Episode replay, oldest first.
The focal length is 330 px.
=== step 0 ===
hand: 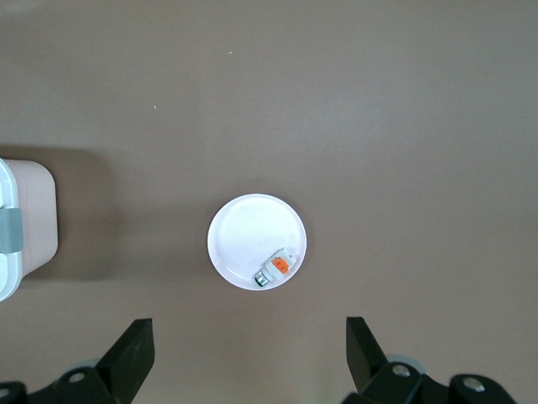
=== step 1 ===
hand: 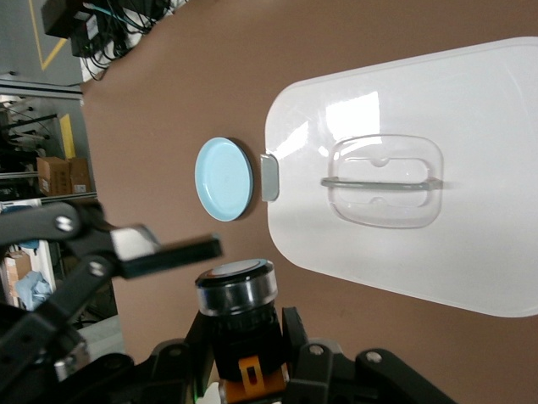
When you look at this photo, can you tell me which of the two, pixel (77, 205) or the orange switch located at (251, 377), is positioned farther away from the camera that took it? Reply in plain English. Pixel (77, 205), it's more distant.
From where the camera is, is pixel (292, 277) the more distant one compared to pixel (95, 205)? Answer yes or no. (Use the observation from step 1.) yes
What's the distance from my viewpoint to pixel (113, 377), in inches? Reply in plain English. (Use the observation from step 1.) It's about 4.0 inches away.
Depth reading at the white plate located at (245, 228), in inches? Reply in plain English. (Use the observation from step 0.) Depth: 24.5 inches.
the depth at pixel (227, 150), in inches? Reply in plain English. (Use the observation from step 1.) Estimated at 27.5 inches.
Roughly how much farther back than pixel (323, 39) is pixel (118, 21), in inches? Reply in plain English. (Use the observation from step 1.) About 14.7 inches further away.
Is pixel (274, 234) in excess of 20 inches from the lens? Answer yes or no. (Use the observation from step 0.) yes
